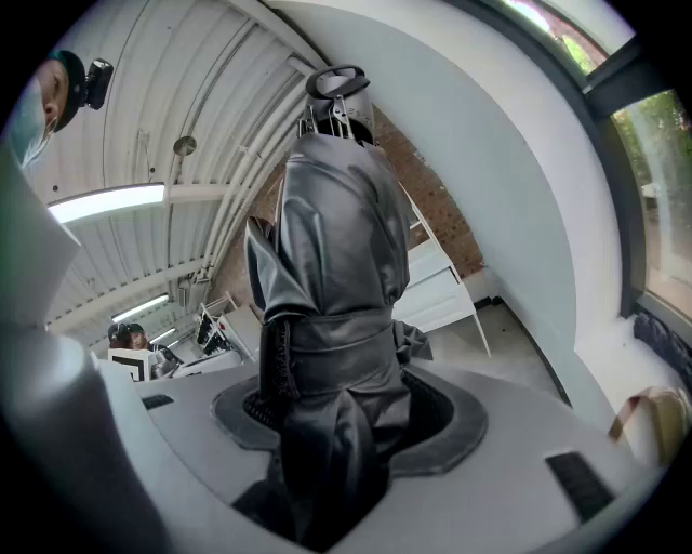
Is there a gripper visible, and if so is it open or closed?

No gripper fingers can be made out

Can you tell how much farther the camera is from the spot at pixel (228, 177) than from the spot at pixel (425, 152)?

30.0 inches

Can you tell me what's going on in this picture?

A fisheye view shows a tall shape wrapped in dark, shiny fabric rising from a grey surface, in a room with a white ribbed ceiling, large windows and people off to the left.

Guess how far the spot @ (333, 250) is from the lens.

3.0 inches

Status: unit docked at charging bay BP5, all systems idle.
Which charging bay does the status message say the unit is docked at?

BP5

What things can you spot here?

Dark shiny fabric cover, grey surface, people, ceiling lights, windows, white furniture, brick wall

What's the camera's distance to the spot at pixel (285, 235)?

3.1 inches

